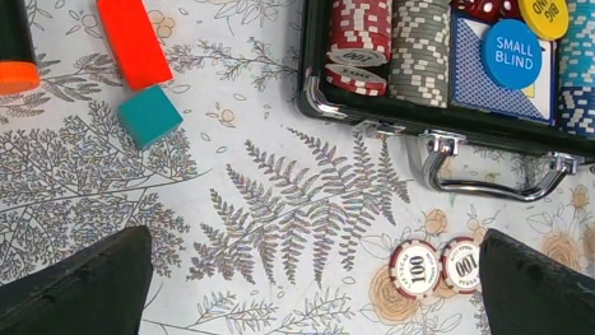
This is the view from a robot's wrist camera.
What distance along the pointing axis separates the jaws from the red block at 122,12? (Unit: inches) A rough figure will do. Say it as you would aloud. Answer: Seven inches.
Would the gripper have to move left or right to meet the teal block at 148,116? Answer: Left.
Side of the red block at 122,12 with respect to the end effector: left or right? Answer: Left.
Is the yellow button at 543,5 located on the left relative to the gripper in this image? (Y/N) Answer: N.
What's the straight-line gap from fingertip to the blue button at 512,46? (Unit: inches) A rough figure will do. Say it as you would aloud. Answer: Eleven inches.
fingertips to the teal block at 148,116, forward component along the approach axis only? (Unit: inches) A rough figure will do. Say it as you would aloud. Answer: Five inches.
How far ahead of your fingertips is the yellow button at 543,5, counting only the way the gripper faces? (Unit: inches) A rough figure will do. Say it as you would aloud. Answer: Ten inches.
